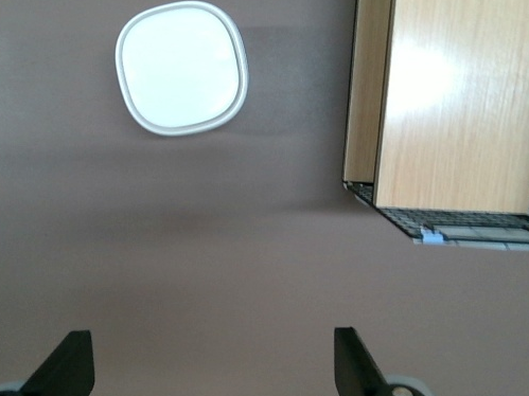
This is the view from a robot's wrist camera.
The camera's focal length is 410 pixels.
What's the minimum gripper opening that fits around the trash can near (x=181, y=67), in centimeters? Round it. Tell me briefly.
The width of the trash can near (x=181, y=67) is 13 cm.
